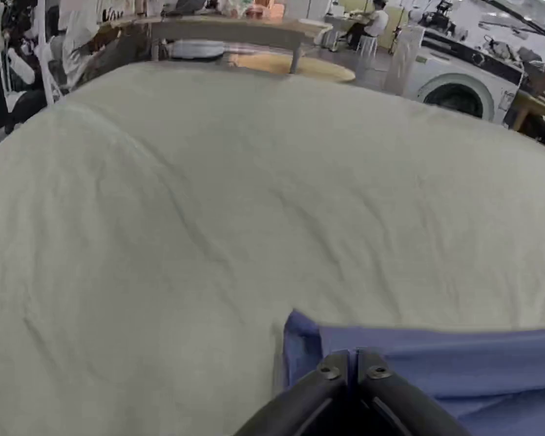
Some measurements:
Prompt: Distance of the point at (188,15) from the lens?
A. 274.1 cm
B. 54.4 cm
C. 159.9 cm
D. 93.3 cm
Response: D

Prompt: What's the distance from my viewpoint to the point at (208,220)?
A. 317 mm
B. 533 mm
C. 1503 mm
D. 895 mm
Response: A

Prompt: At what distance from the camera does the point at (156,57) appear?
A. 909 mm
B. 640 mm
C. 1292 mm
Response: C

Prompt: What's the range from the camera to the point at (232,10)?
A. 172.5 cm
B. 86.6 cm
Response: B

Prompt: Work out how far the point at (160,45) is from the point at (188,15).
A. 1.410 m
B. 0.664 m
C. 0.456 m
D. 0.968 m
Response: C

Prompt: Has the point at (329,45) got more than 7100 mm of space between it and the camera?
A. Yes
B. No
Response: B

